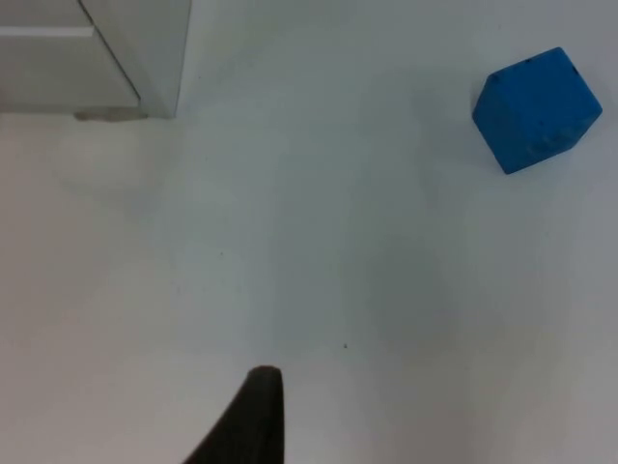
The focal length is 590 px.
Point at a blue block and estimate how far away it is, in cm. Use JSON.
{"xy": [533, 108], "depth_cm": 35.1}
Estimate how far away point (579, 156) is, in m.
0.39
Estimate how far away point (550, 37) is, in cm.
42.4
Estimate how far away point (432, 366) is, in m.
0.36
